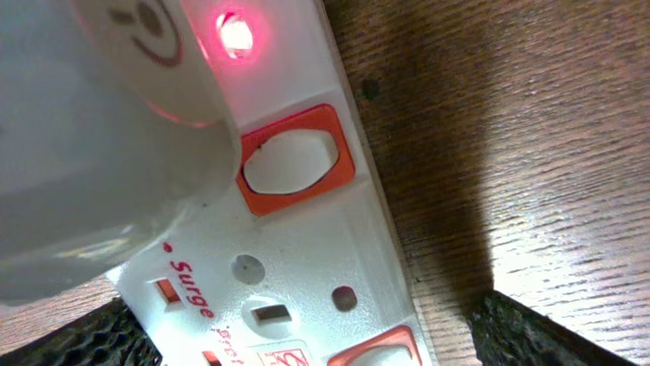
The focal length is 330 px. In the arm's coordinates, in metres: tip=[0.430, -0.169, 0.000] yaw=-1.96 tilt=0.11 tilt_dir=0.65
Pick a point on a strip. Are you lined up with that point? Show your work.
Strip: pixel (335, 350)
Where the gripper would land: (321, 302)
Error right in the picture ≈ 0.005 m
Error up in the picture ≈ 0.003 m
Picture right, in the arm's axes = (cos(yaw), sin(yaw)) = (cos(-1.96), sin(-1.96)) = (-0.379, -0.925)
Picture up, in the arm's axes = (-sin(yaw), cos(yaw)) = (0.925, -0.379)
Move = error right · picture right + error up · picture up = 0.005 · (-0.379, -0.925) + 0.003 · (0.925, -0.379) = (0.001, -0.006) m
New position = tip + move = (0.430, -0.169) + (0.001, -0.006) = (0.431, -0.175) m
Length of the move = √(0.001² + (-0.006)²) = 0.006 m
Lined up (within 0.02 m)? 0.006 < 0.02, so yes
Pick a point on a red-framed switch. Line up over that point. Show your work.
Red-framed switch: pixel (295, 162)
Where the gripper would land: (321, 302)
Error right in the picture ≈ -0.003 m
Error up in the picture ≈ 0.049 m
Picture right, in the arm's axes = (cos(yaw), sin(yaw)) = (cos(-1.96), sin(-1.96)) = (-0.379, -0.925)
Picture up, in the arm's axes = (-sin(yaw), cos(yaw)) = (0.925, -0.379)
Move = error right · picture right + error up · picture up = -0.003 · (-0.379, -0.925) + 0.049 · (0.925, -0.379) = (0.046, -0.016) m
New position = tip + move = (0.430, -0.169) + (0.046, -0.016) = (0.476, -0.185) m
Length of the move = √(0.046² + (-0.016)²) = 0.049 m
Lined up already (within 0.02 m)? 0.049 ≥ 0.02, so no
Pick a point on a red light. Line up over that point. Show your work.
Red light: pixel (236, 33)
Where the gripper would land: (321, 302)
Error right in the picture ≈ -0.013 m
Error up in the picture ≈ 0.070 m
Picture right, in the arm's axes = (cos(yaw), sin(yaw)) = (cos(-1.96), sin(-1.96)) = (-0.379, -0.925)
Picture up, in the arm's axes = (-sin(yaw), cos(yaw)) = (0.925, -0.379)
Move = error right · picture right + error up · picture up = -0.013 · (-0.379, -0.925) + 0.070 · (0.925, -0.379) = (0.070, -0.015) m
New position = tip + move = (0.430, -0.169) + (0.070, -0.015) = (0.500, -0.184) m
Length of the move = √(0.070² + (-0.015)²) = 0.072 m
Lined up already (within 0.02 m)? 0.072 ≥ 0.02, so no
